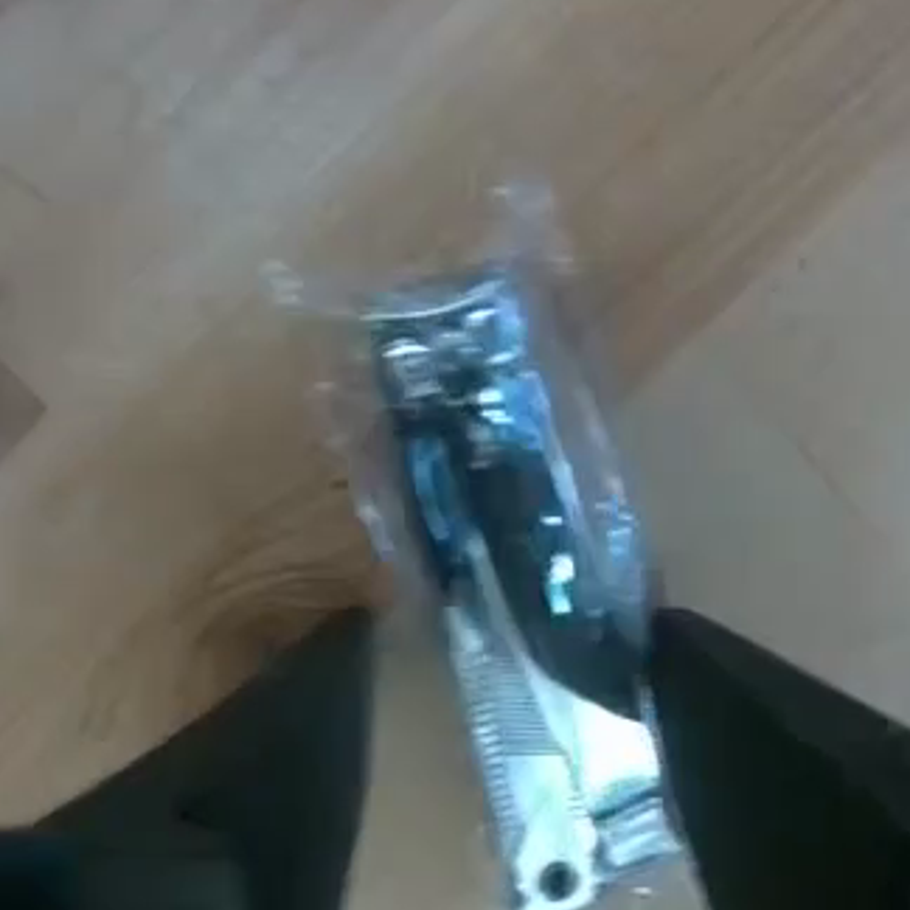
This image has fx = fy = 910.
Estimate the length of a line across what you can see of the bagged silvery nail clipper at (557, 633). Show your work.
Physical size ≈ 7.1 cm
Edges: (422, 275), (643, 861)
Apparent size = √((643 - 422)² + (861 - 275)²) = 626 px
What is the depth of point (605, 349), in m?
0.10
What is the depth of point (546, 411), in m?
0.09
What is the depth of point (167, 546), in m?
0.10
